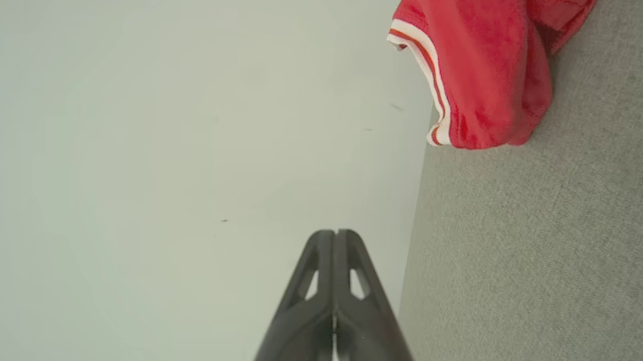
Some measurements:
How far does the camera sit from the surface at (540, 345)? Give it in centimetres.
20.0
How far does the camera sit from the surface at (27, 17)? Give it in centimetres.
50.7
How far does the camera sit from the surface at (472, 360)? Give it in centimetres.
27.1
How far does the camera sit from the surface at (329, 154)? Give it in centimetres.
59.9
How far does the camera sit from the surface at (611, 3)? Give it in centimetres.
16.0
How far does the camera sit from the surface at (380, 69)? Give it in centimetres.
54.9
